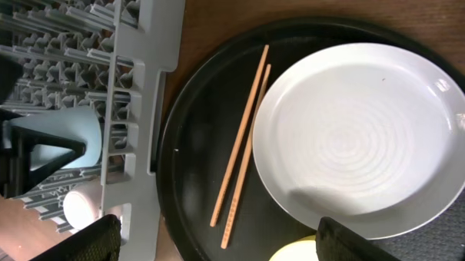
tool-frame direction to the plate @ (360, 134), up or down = down
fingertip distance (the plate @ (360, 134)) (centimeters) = 21
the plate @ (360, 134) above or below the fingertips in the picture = above
